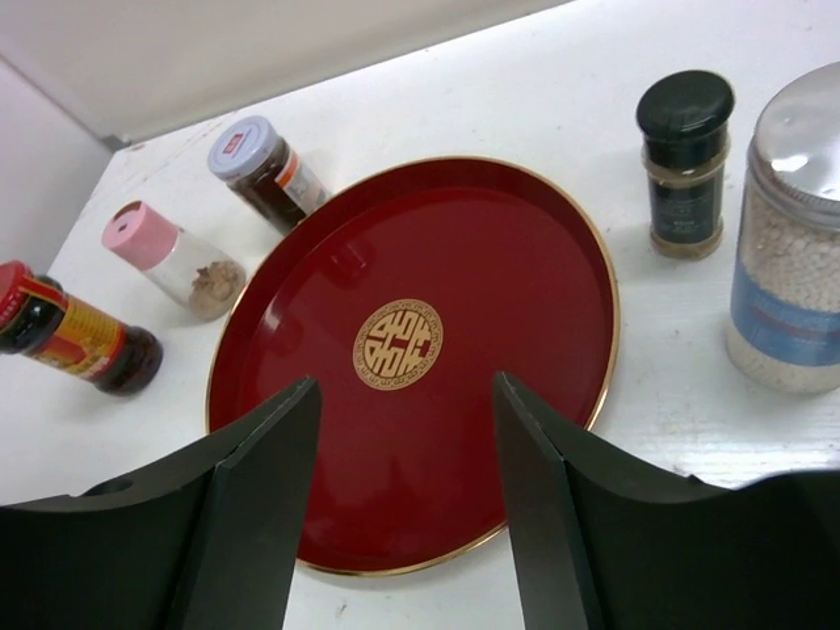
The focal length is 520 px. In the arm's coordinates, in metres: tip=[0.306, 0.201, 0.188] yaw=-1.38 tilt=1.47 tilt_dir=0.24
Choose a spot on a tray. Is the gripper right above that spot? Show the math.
Tray: pixel (525, 263)
Going straight down, the gripper lands at: (547, 511)
Offset right in the picture ≈ 0.010 m, after correcting for the viewing angle (in raw pixels, the point is left of the landing spot)
Offset up in the picture ≈ 0.160 m
Picture right, in the arm's axes = (cos(yaw), sin(yaw)) = (cos(-1.38), sin(-1.38)) = (0.190, -0.982)
Picture up, in the arm's axes = (-sin(yaw), cos(yaw)) = (0.982, 0.190)
Move = offset right × picture right + offset up × picture up = 0.010 × (0.190, -0.982) + 0.160 × (0.982, 0.190) = (0.159, 0.021) m
Goal = tip + move = (0.306, 0.201) + (0.159, 0.021) = (0.465, 0.222) m
Length of the move = √(0.159² + 0.021²) = 0.160 m
Lined up (within 0.02 m)? 0.160 ≥ 0.02, so no
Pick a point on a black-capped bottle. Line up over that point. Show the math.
Black-capped bottle: pixel (687, 164)
Going straight down, the gripper lands at: (547, 511)
Offset right in the picture ≈ 0.108 m
Offset up in the picture ≈ 0.132 m
Picture right, in the arm's axes = (cos(yaw), sin(yaw)) = (cos(-1.38), sin(-1.38)) = (0.190, -0.982)
Picture up, in the arm's axes = (-sin(yaw), cos(yaw)) = (0.982, 0.190)
Move = offset right × picture right + offset up × picture up = 0.108 × (0.190, -0.982) + 0.132 × (0.982, 0.190) = (0.150, -0.081) m
Goal = tip + move = (0.306, 0.201) + (0.150, -0.081) = (0.456, 0.120) m
Length of the move = √(0.150² + (-0.081)²) = 0.170 m
Already lined up (within 0.02 m)? 0.170 ≥ 0.02, so no
